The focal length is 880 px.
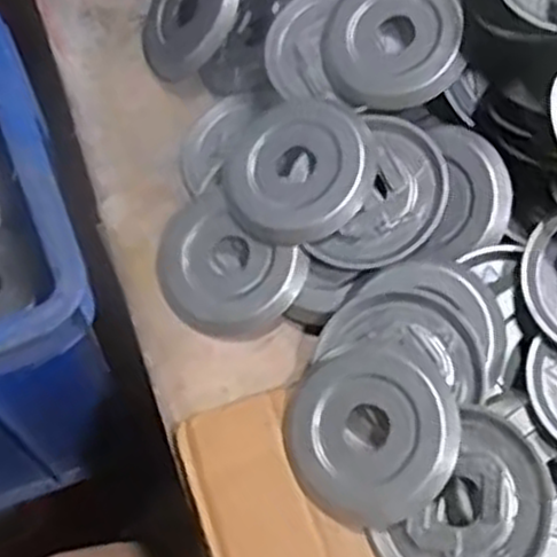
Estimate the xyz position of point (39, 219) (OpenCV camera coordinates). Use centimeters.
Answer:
(-12.9, -3.2, 47.6)

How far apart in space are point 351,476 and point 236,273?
128 mm

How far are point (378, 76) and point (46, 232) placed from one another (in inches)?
7.94

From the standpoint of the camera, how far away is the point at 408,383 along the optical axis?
422mm

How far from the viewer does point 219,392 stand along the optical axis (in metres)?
0.46

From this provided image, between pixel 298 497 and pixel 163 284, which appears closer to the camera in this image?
pixel 298 497

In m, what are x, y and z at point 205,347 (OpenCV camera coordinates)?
(-0.039, 0.037, 0.474)

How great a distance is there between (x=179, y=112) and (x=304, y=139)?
0.346 ft

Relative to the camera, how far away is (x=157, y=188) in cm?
52.4

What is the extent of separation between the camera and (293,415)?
438 mm

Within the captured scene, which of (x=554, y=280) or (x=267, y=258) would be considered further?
(x=267, y=258)

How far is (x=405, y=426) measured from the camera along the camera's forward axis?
1.363 ft

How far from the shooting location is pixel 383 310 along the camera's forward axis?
1.451ft

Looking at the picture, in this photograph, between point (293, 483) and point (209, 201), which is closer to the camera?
point (293, 483)

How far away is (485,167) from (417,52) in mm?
78

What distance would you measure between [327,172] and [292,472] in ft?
0.52

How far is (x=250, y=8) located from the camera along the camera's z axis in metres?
0.56

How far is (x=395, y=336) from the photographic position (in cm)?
43.6

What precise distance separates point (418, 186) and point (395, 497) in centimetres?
16.0

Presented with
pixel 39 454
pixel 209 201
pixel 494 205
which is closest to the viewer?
pixel 494 205

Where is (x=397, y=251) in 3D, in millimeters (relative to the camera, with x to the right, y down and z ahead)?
(62, -14, 459)

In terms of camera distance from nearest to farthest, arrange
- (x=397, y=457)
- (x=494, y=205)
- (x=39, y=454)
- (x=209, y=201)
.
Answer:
(x=397, y=457), (x=494, y=205), (x=209, y=201), (x=39, y=454)

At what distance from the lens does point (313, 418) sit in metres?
0.43
